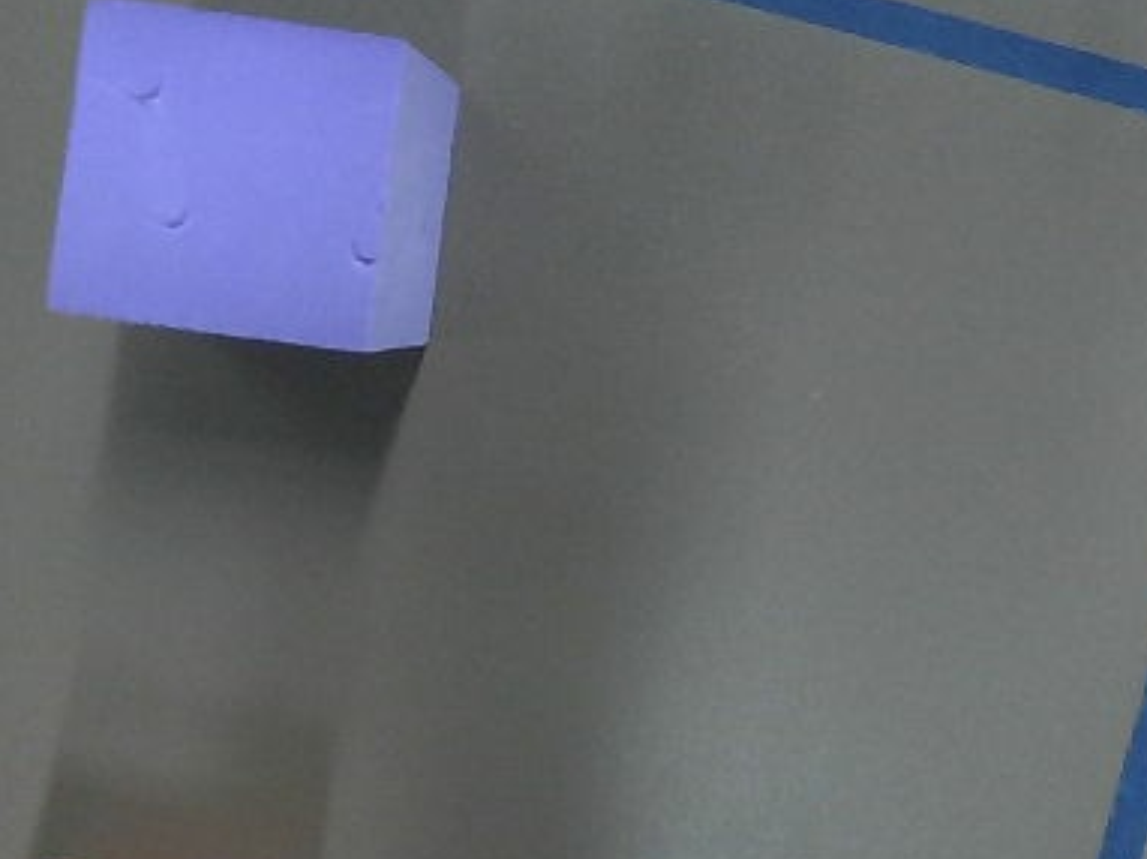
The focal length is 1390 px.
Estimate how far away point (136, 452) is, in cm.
32.3
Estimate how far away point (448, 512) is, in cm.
32.4
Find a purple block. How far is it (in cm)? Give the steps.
Location: (253, 163)
Opposite edges: (69, 152), (441, 202)
Apparent size = sqrt((441 - 69)^2 + (202 - 152)^2) = 375 px
Physical size: about 7.5 cm
Distance from the camera = focal length * physical size / apparent size = 1390 * 7.5 / 375 = 27.8 cm
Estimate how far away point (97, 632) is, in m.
0.323
